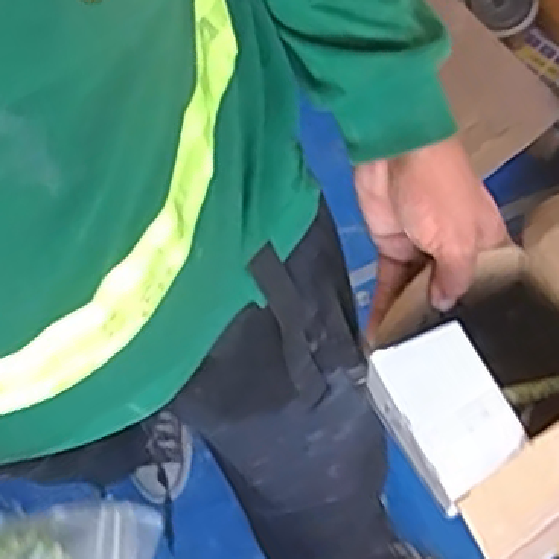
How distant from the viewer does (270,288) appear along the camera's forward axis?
0.571 m

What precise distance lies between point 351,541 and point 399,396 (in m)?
0.349

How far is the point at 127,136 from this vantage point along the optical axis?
33.1cm

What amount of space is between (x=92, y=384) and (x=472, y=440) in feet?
0.719

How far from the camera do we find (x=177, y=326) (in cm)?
52.6

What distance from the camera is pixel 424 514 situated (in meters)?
1.288

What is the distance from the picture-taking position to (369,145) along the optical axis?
0.548 m

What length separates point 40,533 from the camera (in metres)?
0.421

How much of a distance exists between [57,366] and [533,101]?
1.096 metres

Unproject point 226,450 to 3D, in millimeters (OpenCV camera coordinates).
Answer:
(-44, 141, 743)

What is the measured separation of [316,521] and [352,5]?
1.541 ft

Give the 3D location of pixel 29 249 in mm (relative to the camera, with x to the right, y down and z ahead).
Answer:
(-89, -11, 329)

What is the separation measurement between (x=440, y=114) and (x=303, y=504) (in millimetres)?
389

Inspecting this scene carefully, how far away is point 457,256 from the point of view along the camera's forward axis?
1.837ft

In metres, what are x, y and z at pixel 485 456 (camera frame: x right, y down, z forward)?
(0.119, 0.102, 0.516)

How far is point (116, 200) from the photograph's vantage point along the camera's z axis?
344 millimetres

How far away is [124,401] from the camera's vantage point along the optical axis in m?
0.543
